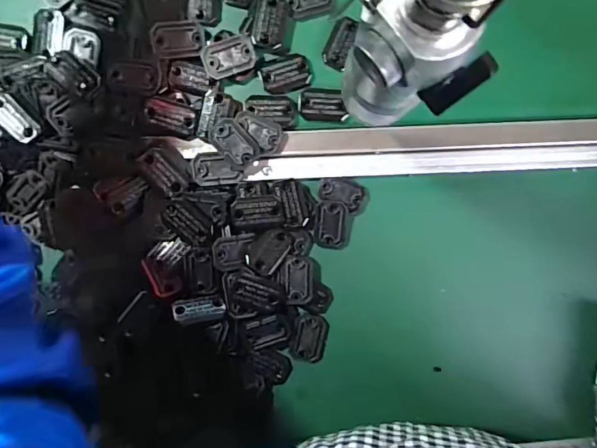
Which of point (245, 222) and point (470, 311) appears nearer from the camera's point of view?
point (245, 222)

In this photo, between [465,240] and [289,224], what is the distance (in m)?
0.202

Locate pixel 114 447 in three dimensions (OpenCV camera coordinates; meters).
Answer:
(-0.157, 0.191, 0.389)

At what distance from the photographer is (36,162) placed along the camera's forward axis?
36.5cm

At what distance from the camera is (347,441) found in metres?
0.296

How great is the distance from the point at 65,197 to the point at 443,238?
1.185 feet

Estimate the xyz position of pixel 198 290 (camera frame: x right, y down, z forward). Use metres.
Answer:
(-0.082, 0.055, 0.371)

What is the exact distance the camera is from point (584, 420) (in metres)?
0.377

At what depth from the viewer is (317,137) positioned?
372 millimetres

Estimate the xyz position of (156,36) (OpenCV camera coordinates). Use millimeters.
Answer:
(-113, -149, 361)

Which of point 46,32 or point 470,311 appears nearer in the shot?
point 46,32

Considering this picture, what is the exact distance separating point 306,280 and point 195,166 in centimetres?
13.3

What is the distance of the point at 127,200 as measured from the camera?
36.5cm

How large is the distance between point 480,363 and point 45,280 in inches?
16.40

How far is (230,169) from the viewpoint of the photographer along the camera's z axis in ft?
1.220

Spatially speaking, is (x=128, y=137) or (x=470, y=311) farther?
(x=470, y=311)

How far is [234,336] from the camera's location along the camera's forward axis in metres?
0.380

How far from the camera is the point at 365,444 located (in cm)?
28.9

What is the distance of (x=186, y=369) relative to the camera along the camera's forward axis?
0.386 meters

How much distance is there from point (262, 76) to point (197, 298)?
0.192 metres

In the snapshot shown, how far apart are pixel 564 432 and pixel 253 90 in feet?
1.351
